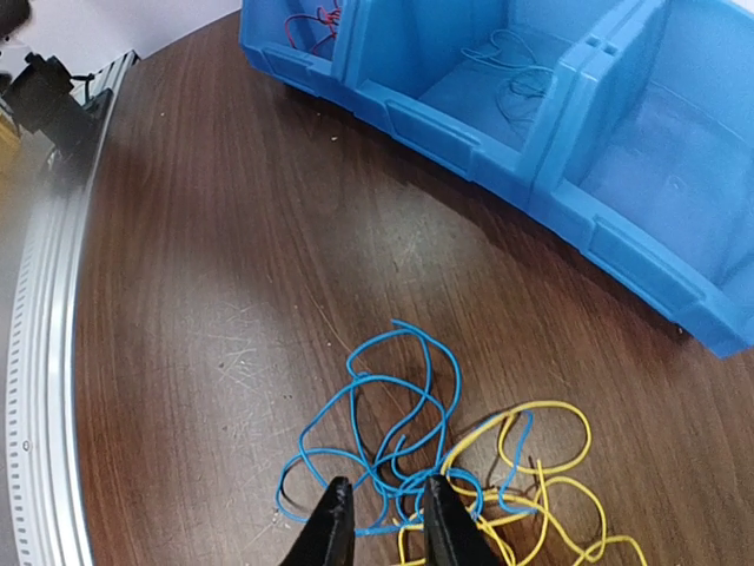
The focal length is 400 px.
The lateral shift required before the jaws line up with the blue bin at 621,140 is 185 millimetres right.
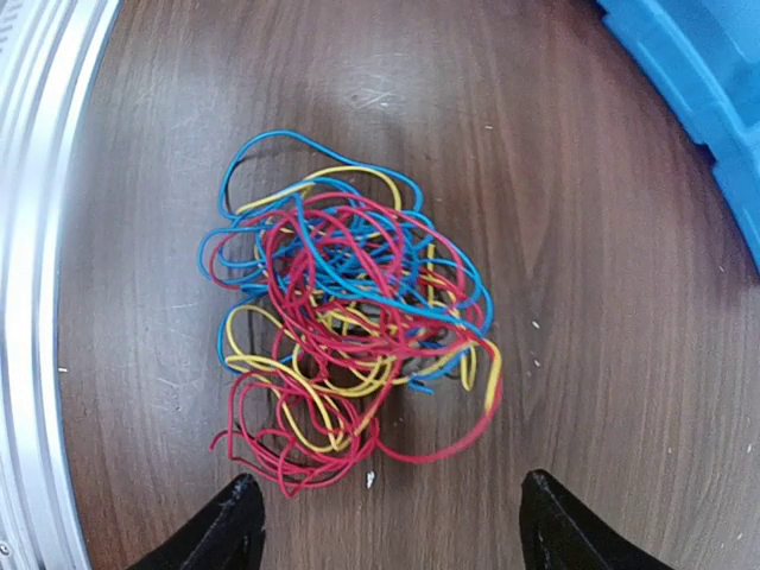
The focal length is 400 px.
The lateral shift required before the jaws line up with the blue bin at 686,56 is 204 millimetres right.
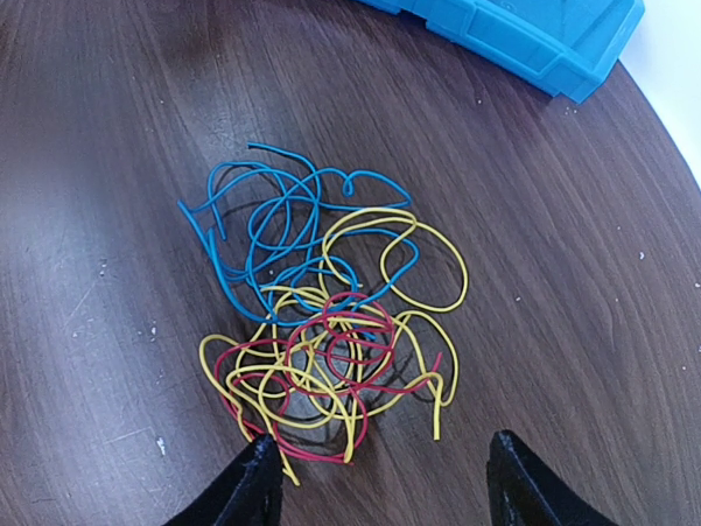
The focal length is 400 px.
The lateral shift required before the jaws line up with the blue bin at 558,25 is 186 millimetres right.
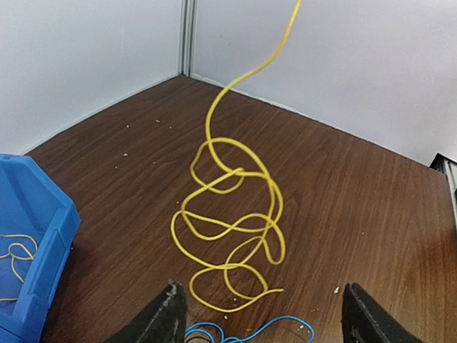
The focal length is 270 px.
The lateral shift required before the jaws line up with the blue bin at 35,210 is 254 millimetres left.
